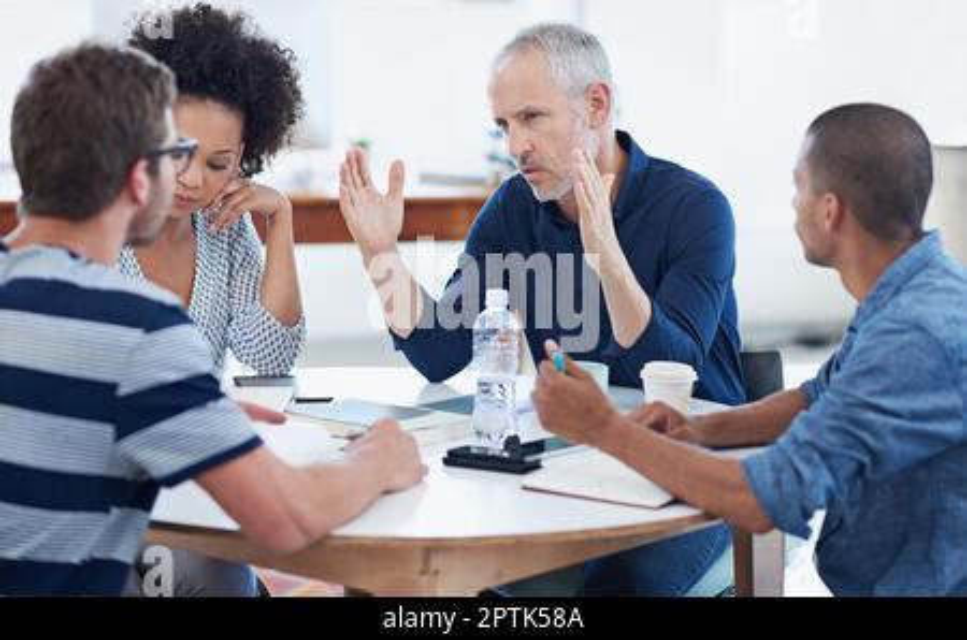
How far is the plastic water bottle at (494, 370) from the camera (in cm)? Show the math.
Edge pixels: (495, 289), (495, 450)
Actual size ≈ 27.8 cm
Size in the image = 450 - 289 = 161 px
Focal length ≈ 1350 px
Depth = focal length · actual size / size in the image = 1350 · 27.8 / 161 = 233.1 cm
